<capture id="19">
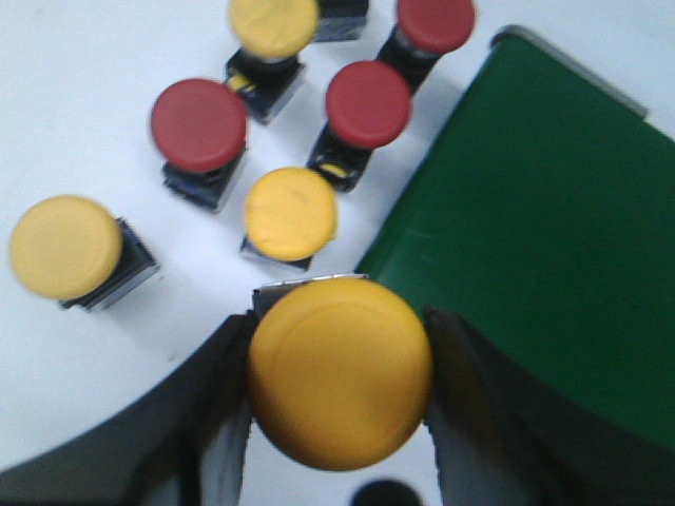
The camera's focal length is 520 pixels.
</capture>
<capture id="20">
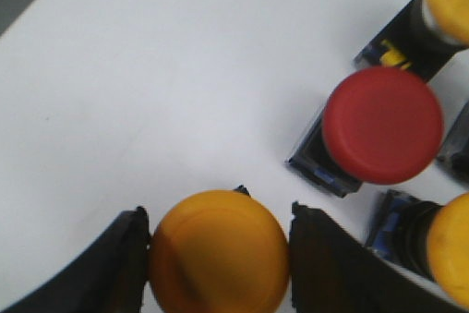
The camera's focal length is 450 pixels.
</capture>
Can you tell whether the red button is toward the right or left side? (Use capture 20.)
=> right
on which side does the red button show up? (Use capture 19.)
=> left
